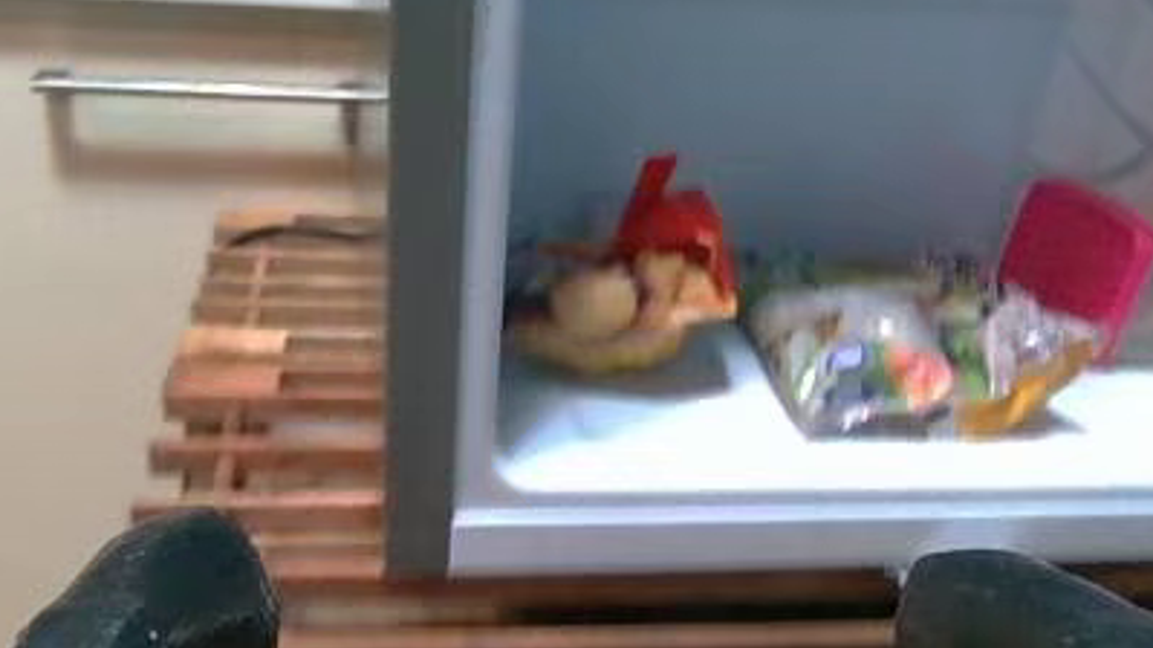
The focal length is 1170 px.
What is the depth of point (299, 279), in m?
0.647
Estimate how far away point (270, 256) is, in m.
0.677
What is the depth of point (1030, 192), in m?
0.535
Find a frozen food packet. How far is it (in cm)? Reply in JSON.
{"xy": [853, 360], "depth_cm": 44.4}
